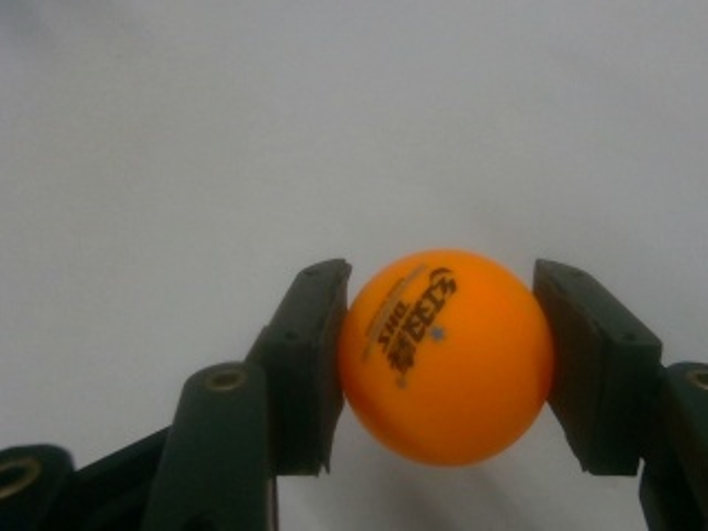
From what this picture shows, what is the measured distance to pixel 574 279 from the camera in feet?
0.280

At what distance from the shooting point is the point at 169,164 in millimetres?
199

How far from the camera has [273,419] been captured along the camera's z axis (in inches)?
2.75

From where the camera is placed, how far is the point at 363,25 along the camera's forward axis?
0.794 feet

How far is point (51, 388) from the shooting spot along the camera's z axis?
0.154 meters

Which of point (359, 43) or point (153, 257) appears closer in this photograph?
point (153, 257)

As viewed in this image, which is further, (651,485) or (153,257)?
(153,257)

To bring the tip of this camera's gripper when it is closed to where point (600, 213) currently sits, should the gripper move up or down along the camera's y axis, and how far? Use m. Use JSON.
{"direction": "up", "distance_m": 0.027}

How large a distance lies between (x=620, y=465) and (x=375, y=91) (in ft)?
0.610

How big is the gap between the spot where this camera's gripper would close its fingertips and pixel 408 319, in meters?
0.036

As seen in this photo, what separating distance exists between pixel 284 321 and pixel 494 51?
0.204 metres

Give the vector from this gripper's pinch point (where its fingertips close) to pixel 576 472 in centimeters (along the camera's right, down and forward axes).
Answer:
(4.5, 5.3, 2.1)

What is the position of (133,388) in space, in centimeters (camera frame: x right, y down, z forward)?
(-6.7, 3.8, 15.3)

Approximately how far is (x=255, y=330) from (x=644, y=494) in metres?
0.121

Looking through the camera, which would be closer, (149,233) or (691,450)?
(691,450)

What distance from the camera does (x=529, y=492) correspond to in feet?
0.429

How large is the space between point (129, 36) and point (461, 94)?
0.163 metres

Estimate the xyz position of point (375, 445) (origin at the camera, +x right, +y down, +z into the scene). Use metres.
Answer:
(0.006, 0.052, 0.140)

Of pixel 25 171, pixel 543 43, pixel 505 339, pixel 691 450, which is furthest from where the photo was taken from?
pixel 543 43

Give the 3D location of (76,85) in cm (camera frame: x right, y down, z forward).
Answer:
(-12.3, -8.1, 22.6)

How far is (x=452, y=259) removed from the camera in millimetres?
83

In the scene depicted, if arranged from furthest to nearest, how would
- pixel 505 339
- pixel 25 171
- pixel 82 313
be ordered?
pixel 25 171 > pixel 82 313 > pixel 505 339

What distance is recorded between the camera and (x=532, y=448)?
0.136 metres

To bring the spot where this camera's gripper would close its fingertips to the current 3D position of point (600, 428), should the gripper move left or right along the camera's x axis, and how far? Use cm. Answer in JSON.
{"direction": "right", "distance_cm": 1.8}

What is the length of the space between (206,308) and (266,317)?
0.068 ft

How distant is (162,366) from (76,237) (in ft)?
0.210

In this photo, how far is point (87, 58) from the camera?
23.5 centimetres
